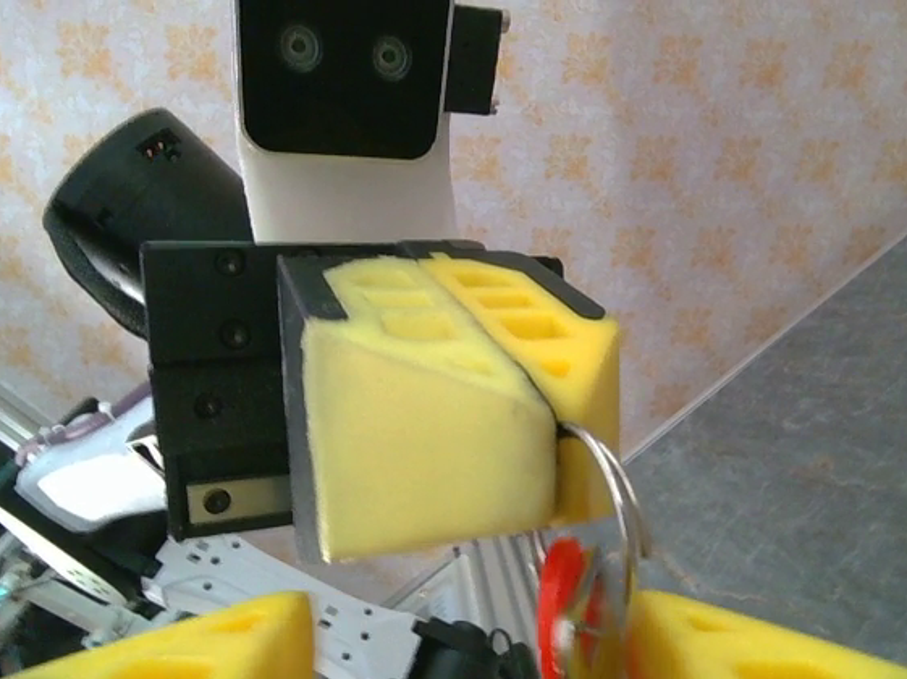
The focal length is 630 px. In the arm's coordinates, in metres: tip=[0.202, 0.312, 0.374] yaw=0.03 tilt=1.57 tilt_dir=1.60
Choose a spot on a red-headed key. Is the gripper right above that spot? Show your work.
Red-headed key: pixel (568, 647)
Where the gripper would land: (473, 620)
Offset right in the image: about 0.017 m
Offset up in the image: about -0.017 m
Image right, in the arm's axes = (cos(yaw), sin(yaw)) = (cos(0.03), sin(0.03)) = (1.000, 0.030)
Image up, in the arm's axes = (-sin(yaw), cos(yaw)) = (-0.030, 1.000)
Move = offset right * image right + offset up * image up = 0.017 * (1.000, 0.030) + (-0.017) * (-0.030, 1.000) = (0.018, -0.016) m
Target = tip + move = (0.202, 0.312) + (0.018, -0.016) = (0.220, 0.296) m
Distance to move = sqrt(0.018^2 + (-0.016)^2) = 0.024 m
Lined up (within 0.02 m)? 0.024 >= 0.02, so no
